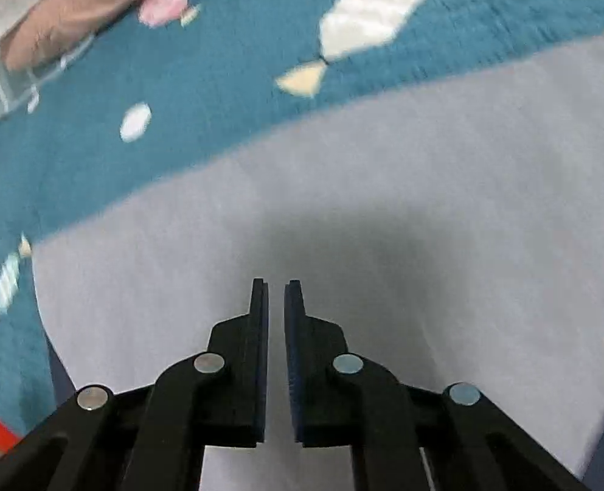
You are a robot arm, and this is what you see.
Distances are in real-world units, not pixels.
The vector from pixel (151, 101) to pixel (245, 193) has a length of 0.171 m.
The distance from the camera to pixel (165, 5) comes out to 0.355 m.
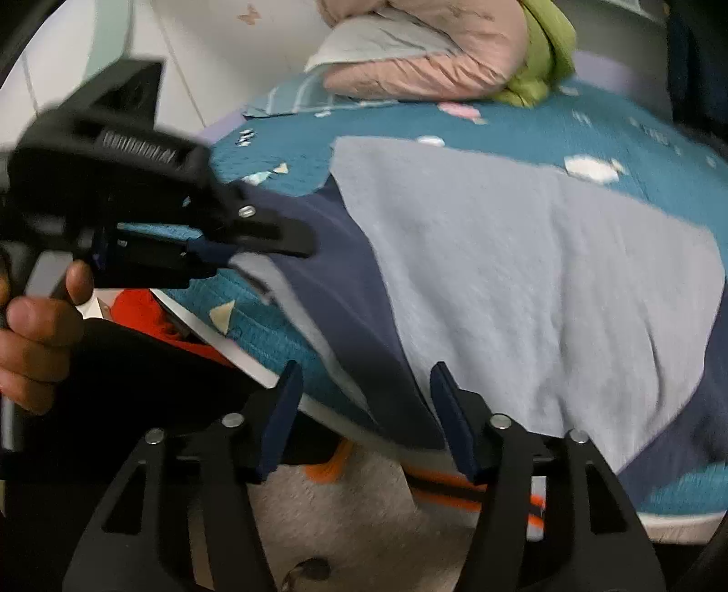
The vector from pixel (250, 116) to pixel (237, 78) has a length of 0.144 m.
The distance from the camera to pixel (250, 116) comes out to 0.660 m.
